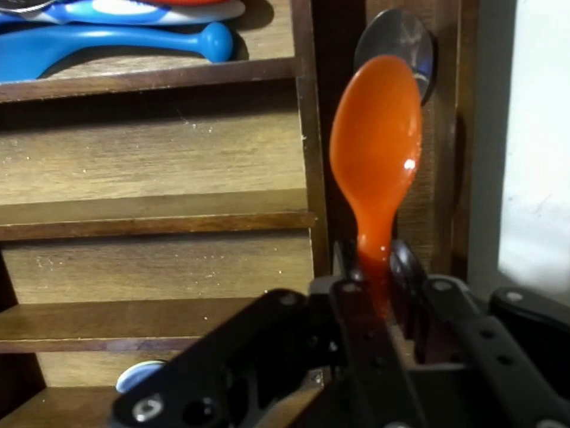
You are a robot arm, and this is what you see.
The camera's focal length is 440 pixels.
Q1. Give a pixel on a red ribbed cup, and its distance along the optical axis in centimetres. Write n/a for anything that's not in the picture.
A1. n/a

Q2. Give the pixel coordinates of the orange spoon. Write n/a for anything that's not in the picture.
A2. (376,133)

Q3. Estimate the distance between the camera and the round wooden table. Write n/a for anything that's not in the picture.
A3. n/a

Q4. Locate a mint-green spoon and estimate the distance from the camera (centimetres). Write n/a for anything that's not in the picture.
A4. n/a

